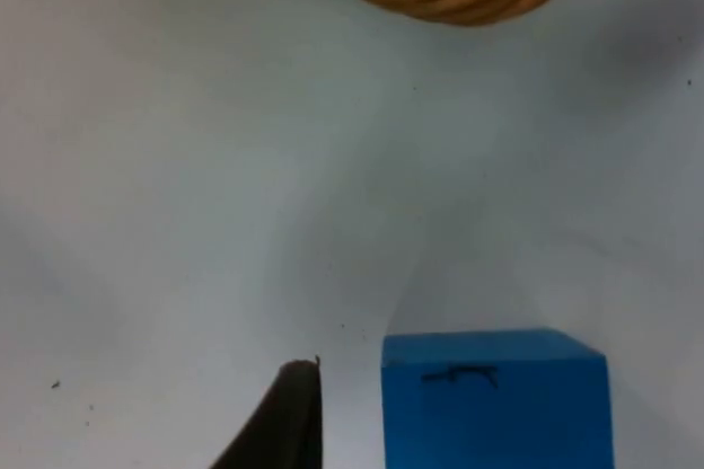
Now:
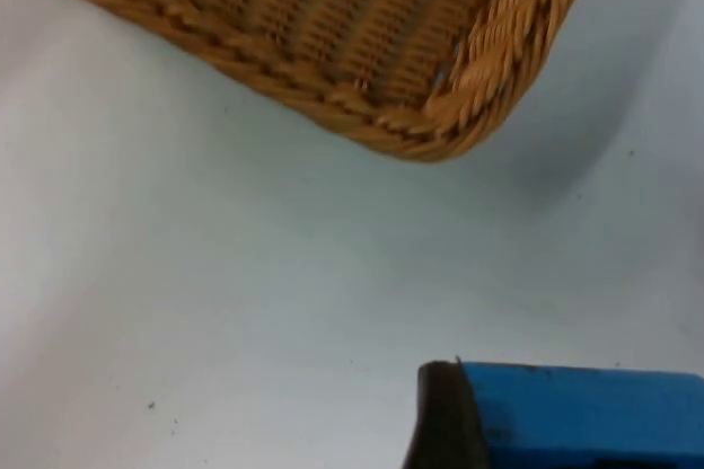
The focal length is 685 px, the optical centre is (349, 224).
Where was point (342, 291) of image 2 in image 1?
[329, 225]
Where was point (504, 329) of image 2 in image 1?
[565, 282]
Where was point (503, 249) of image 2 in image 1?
[568, 165]
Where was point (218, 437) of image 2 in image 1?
[153, 429]
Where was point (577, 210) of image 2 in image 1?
[682, 105]
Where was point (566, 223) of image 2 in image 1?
[666, 126]
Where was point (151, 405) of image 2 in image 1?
[59, 382]
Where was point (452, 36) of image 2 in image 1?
out of view
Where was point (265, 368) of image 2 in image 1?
[219, 333]
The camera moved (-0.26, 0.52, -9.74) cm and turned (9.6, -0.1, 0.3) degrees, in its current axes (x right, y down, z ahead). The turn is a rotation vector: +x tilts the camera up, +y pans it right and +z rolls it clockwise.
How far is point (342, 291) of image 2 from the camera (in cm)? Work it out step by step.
In image 1: (329, 225)
Lens distortion: small
Corrected for the turn = (329, 225) rotated by (-9.6, 0.1, -0.3) degrees = (330, 341)
Parallax in y = 341 − 291 = 50 px
Pixels from centre = 341 − 224 = 117 px
Depth = (focal length × move down − pixels from centre × move ahead) ÷ parallax = (685 × 0.52 − 117 × (-9.74)) ÷ 50 = (356.2 − (-1139.58)) ÷ 50 = 1495.78 ÷ 50 = 29.9 cm
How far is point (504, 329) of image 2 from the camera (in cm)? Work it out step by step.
In image 1: (565, 282)
Lens distortion: small
Corrected for the turn = (565, 282) rotated by (-9.6, 0.1, -0.3) degrees = (573, 399)
Parallax in y = 399 − 329 = 70 px
Pixels from centre = 399 − 224 = 175 px
Depth = (focal length × move down − pixels from centre × move ahead) ÷ parallax = (685 × 0.52 − 175 × (-9.74)) ÷ 70 = (356.2 − (-1704.5)) ÷ 70 = 2060.7 ÷ 70 = 29.4 cm
